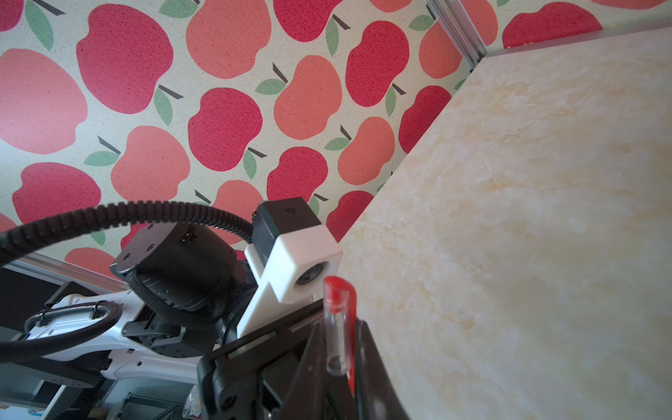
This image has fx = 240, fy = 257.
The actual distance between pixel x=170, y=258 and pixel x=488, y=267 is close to 36.3 centimeters.
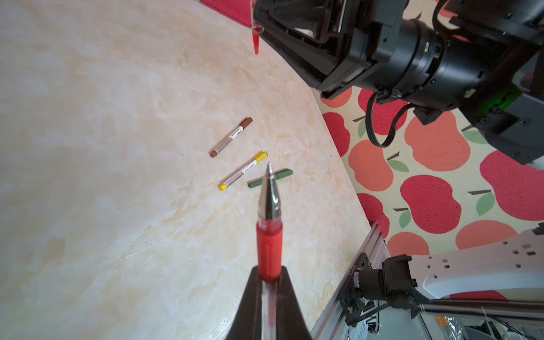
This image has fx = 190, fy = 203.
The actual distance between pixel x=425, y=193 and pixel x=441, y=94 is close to 60.9 centimeters.
